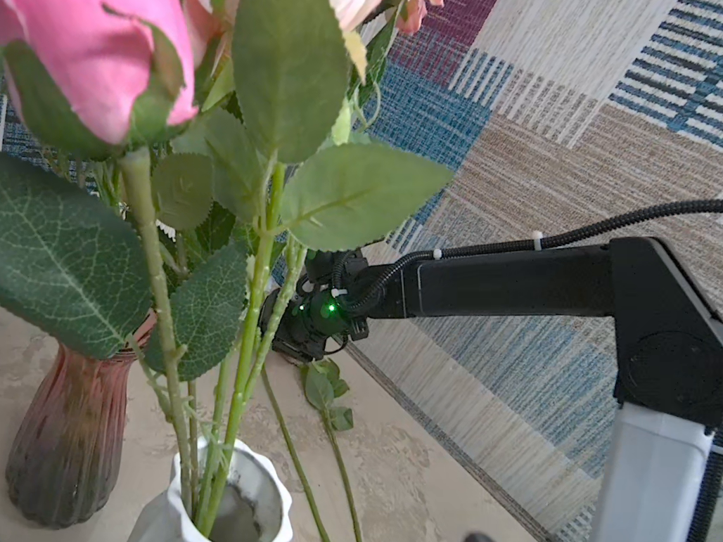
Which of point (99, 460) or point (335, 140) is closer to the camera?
point (335, 140)

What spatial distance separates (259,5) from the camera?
5.25 inches

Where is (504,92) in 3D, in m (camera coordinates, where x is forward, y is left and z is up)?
(0.796, -0.193, 0.245)

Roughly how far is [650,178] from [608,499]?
0.453m

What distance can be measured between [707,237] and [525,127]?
0.811 feet

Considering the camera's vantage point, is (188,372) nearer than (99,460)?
Yes

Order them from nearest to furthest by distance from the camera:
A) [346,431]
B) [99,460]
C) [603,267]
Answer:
1. [99,460]
2. [603,267]
3. [346,431]

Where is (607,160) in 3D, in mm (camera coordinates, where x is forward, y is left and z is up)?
(739, -301, 133)

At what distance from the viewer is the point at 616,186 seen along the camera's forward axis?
0.738 meters

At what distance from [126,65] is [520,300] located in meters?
0.448

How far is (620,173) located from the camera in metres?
0.735

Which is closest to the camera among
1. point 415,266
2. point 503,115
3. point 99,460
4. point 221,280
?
point 221,280

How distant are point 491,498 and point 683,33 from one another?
0.613 metres

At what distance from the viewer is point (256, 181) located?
161 mm

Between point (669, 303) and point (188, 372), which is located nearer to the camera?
point (188, 372)

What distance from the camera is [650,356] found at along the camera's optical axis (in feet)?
1.264

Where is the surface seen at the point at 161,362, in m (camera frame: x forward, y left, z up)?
(0.156, 0.072, -0.031)

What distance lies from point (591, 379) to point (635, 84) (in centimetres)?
36.4

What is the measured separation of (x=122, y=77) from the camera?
0.078m

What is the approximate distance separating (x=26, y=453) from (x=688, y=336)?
49.8 cm

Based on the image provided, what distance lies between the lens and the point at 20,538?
344mm

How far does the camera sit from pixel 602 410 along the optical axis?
0.765 metres

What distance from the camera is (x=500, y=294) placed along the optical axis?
1.620 ft
